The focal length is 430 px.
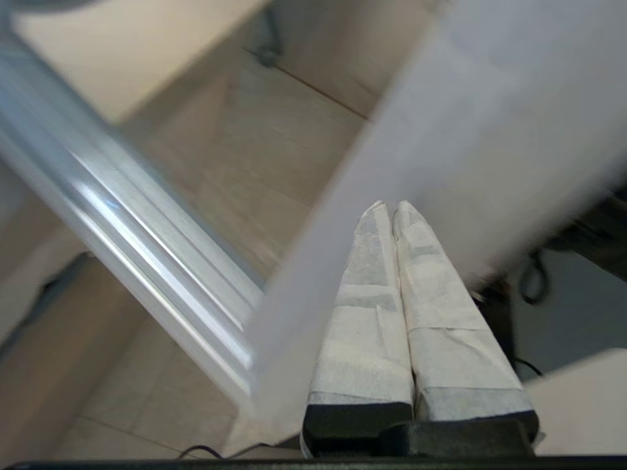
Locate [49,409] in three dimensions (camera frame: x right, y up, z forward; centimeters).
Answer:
(-43.1, -28.7, 73.5)

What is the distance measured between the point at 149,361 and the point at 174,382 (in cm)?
8.7

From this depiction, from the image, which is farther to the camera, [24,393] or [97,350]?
[97,350]

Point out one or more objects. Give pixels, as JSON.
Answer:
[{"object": "white door panel", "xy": [524, 131]}]

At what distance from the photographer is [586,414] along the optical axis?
0.207m

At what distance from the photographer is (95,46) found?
18.75 inches

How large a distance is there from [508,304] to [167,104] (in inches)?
19.64

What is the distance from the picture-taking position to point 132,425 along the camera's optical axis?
108.1cm

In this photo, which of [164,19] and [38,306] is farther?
[38,306]

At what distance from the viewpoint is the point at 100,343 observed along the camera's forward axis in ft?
2.735

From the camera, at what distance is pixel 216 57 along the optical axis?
0.605 meters

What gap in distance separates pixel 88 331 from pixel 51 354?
0.063 meters

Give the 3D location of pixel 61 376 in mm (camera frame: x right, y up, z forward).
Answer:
(-404, -230, 722)

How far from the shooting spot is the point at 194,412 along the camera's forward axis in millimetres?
1166

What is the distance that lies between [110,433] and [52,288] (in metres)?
0.460

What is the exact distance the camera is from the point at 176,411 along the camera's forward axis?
3.755 ft

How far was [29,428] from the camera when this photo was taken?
68.6 cm
